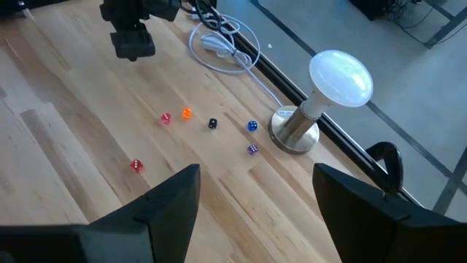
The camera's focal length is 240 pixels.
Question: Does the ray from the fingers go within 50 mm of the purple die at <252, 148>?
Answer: nope

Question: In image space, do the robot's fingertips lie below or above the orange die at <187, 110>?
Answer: below

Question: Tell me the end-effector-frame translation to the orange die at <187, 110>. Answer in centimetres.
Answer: left by 10.4 cm; down by 5.9 cm; forward by 31.7 cm

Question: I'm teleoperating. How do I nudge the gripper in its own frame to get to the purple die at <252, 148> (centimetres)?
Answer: right by 1.2 cm; down by 12.0 cm; forward by 28.8 cm

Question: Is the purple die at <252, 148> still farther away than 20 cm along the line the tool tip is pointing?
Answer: yep

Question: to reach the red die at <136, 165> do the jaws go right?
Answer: nope

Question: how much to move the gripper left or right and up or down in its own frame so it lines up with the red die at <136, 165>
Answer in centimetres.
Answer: left by 16.8 cm; down by 12.1 cm

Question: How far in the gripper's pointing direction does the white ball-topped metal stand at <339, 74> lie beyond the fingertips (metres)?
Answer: 0.232 m

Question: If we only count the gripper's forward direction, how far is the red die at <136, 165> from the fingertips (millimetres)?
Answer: 226 mm

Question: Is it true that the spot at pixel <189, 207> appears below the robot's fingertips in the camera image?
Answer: yep

